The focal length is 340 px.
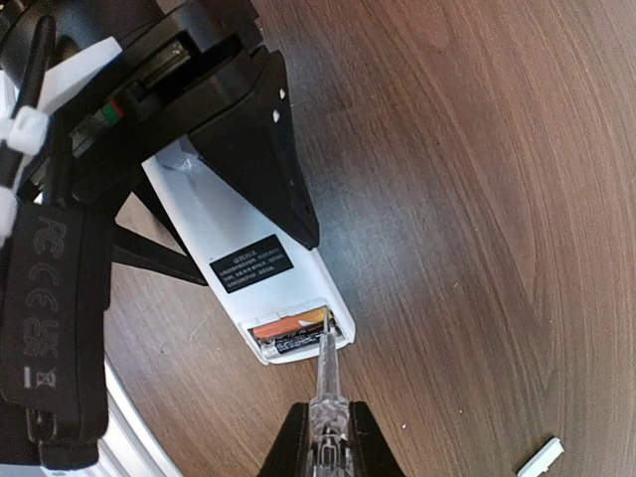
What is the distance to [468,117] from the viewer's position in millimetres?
188

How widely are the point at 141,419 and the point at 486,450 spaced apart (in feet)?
0.82

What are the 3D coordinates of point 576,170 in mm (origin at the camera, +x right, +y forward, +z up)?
(193, 202, 50)

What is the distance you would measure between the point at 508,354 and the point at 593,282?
10.1 centimetres

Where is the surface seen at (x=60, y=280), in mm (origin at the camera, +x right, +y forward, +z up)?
(-46, 46, -8)

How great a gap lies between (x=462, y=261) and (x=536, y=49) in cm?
17.7

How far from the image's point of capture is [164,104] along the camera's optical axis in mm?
73

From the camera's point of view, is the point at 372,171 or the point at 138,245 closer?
the point at 138,245

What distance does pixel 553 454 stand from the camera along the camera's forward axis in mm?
213

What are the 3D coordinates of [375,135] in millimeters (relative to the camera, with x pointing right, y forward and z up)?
(29, 182, 56)

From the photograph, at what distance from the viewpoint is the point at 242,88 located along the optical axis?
0.236ft

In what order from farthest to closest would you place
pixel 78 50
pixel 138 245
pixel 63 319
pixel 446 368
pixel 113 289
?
pixel 446 368 > pixel 113 289 > pixel 138 245 > pixel 78 50 > pixel 63 319

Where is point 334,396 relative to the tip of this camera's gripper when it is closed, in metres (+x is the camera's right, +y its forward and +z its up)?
(0.002, 0.003, 0.006)

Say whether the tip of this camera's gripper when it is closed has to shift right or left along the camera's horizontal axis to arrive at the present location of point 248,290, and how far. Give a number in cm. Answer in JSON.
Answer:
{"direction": "left", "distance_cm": 3.5}

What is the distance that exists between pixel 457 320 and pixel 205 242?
153mm

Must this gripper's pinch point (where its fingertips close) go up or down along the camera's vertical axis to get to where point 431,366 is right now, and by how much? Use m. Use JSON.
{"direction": "down", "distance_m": 0.026}

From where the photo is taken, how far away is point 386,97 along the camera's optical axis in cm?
18.1

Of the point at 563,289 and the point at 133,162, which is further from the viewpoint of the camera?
the point at 563,289

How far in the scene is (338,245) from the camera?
0.18m

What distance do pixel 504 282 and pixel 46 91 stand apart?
0.774 feet

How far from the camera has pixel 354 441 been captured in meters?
0.07

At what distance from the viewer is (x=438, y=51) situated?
0.18m

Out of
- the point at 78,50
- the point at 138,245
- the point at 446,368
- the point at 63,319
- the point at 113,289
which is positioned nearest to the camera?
the point at 63,319

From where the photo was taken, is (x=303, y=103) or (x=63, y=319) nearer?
(x=63, y=319)

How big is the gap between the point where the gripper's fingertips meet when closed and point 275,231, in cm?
7.4

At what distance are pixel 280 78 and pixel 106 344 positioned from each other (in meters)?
0.18

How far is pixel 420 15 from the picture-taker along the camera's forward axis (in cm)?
18.2
